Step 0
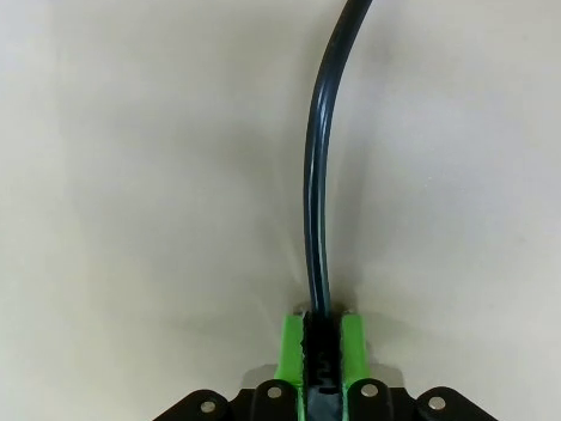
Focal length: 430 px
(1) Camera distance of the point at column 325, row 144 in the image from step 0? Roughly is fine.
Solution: Approximately 13 centimeters
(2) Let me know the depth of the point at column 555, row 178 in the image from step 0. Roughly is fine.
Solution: Approximately 13 centimeters
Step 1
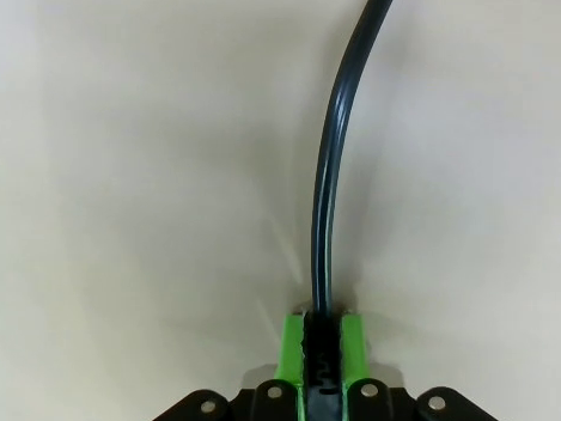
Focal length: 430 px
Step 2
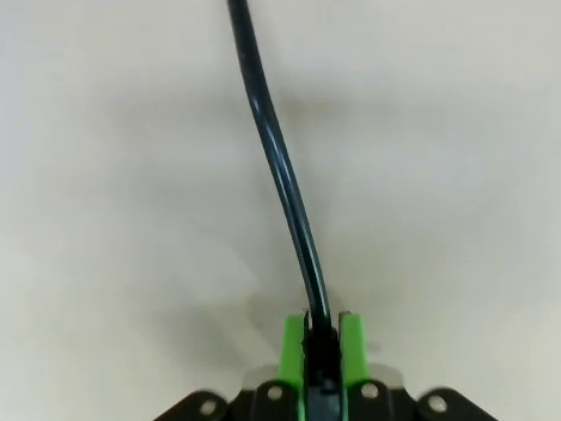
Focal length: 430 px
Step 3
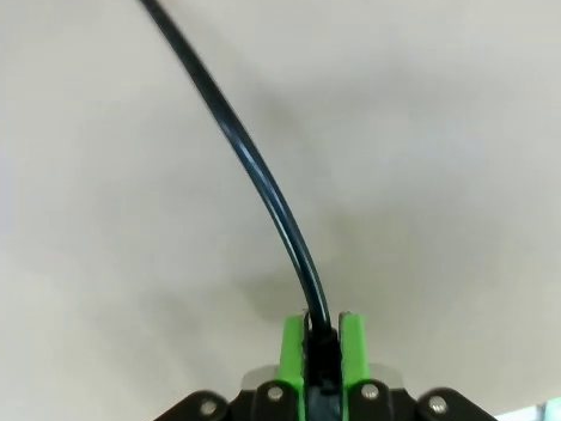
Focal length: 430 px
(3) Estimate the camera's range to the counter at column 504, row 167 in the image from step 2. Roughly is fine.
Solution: Approximately 17 centimeters
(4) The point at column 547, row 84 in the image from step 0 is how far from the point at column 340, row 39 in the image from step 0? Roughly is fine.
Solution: Approximately 7 centimeters
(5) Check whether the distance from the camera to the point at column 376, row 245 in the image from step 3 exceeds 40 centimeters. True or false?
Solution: False
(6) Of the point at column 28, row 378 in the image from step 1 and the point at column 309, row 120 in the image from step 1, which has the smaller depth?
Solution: The point at column 309, row 120 in the image from step 1
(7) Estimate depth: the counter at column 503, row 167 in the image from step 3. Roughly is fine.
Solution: Approximately 19 centimeters
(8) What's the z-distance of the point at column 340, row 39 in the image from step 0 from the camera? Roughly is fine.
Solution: Approximately 12 centimeters
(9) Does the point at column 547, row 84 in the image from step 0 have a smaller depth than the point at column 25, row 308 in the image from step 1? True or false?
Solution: True
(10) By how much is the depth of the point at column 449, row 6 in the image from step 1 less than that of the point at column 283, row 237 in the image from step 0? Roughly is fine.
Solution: 3 centimeters
